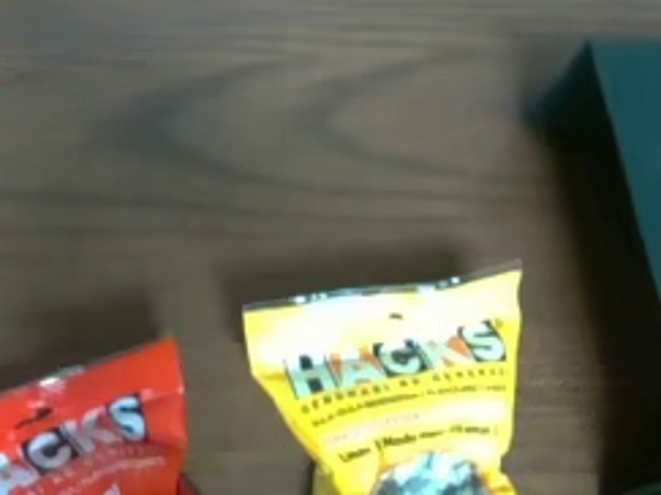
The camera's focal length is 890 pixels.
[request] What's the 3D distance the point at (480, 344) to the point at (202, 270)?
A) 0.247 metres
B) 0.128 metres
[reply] B)
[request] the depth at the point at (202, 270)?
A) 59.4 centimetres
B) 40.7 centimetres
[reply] B)
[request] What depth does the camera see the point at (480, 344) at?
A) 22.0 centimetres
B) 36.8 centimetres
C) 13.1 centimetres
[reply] B)
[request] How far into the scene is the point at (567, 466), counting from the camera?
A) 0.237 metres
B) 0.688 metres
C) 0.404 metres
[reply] C)
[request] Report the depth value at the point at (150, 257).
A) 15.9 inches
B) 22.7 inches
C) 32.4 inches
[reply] A)
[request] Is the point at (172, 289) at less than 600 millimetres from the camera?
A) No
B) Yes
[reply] B)
